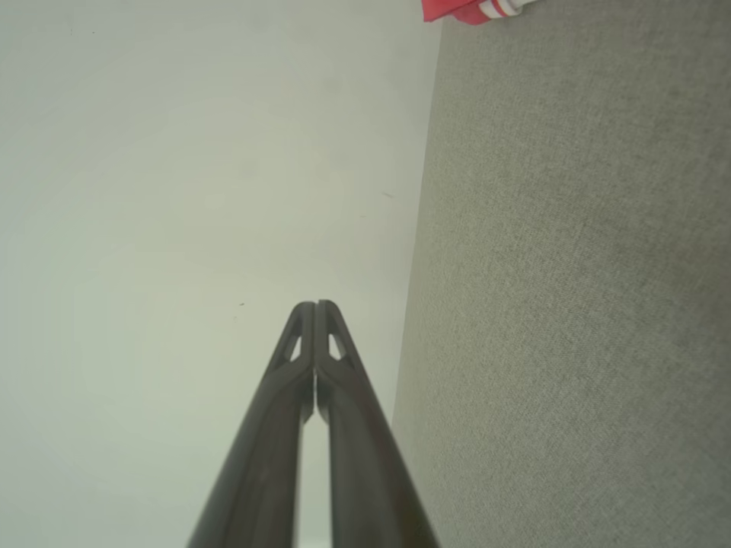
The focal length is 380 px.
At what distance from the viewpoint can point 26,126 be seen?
375mm

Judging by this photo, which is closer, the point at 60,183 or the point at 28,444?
the point at 60,183

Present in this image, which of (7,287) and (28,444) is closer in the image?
(7,287)

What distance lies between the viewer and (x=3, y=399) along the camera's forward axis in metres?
0.446

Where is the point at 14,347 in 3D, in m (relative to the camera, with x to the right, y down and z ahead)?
(-0.459, 0.094, 0.433)

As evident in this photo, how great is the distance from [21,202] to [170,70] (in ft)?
0.739

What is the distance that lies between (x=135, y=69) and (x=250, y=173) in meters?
0.160

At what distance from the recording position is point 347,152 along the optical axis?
1.601ft

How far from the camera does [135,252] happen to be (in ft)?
1.469

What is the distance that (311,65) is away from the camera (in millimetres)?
447

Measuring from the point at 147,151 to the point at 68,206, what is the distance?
111 mm

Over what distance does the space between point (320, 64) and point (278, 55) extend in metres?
0.049

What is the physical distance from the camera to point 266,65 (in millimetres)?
436

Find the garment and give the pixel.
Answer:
(474, 10)

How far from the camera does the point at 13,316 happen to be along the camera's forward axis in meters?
0.421

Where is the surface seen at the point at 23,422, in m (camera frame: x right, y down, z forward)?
(-0.485, 0.209, 0.462)

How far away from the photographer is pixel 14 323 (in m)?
0.424
